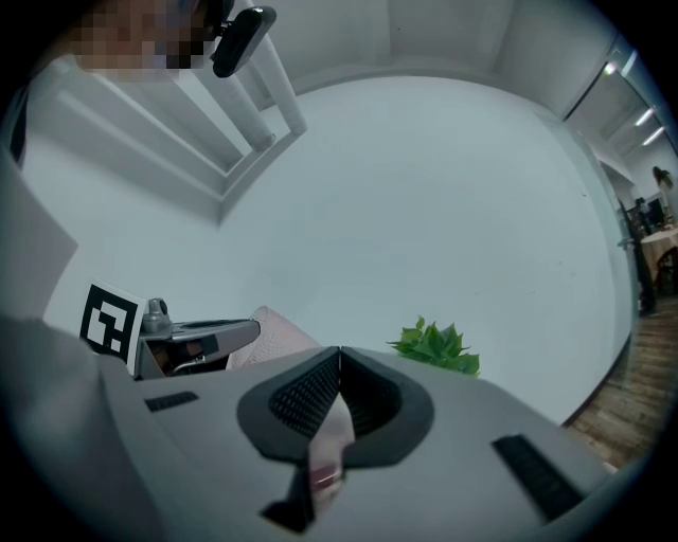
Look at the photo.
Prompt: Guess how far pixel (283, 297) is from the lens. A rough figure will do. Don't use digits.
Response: Fifty-four centimetres.

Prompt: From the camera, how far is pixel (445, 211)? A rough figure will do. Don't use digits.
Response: Forty-eight centimetres.

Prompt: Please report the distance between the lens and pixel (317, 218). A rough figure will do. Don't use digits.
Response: Fifty-six centimetres.

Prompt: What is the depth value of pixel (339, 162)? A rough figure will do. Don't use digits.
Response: Fifty-eight centimetres.

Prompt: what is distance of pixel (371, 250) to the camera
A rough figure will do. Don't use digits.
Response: Fifty-one centimetres.

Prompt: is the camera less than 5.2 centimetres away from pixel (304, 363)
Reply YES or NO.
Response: NO.

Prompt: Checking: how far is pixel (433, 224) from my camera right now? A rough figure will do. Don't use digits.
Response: Forty-eight centimetres.

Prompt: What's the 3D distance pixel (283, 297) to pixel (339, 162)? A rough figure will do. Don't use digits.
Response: Fifty-eight centimetres.

